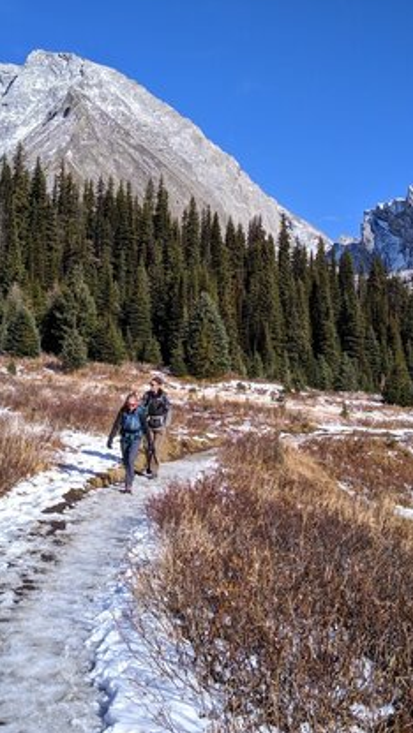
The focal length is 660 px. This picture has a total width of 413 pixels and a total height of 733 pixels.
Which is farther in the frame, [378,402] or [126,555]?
[378,402]

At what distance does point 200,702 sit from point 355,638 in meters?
1.29

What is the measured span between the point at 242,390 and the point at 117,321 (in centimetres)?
2627

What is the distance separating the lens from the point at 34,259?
78591 millimetres

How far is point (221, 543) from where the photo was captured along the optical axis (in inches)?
304

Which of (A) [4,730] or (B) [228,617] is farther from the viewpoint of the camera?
(B) [228,617]

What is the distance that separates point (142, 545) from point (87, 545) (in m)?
0.86

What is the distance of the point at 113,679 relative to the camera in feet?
17.1

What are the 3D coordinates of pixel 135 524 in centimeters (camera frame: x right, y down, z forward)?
(-114, 250, 1069)

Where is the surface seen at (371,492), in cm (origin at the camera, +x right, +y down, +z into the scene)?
(515, 392, 2081)

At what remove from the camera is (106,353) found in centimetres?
5472

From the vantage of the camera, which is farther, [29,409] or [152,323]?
[152,323]

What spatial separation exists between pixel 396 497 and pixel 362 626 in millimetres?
15794

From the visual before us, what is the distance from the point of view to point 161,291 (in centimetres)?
7719

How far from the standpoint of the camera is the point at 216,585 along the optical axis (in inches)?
249

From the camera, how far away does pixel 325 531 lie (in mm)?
9420

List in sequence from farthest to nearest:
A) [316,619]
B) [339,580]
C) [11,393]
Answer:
[11,393] > [339,580] > [316,619]

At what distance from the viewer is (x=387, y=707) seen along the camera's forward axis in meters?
4.60

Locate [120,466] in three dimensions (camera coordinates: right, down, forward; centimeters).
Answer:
(-213, 246, 1657)

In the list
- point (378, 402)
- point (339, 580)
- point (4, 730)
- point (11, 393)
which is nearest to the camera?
point (4, 730)

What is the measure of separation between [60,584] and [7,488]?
4.90 m

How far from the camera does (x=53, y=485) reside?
13.2m

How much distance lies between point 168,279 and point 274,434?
54.1 m
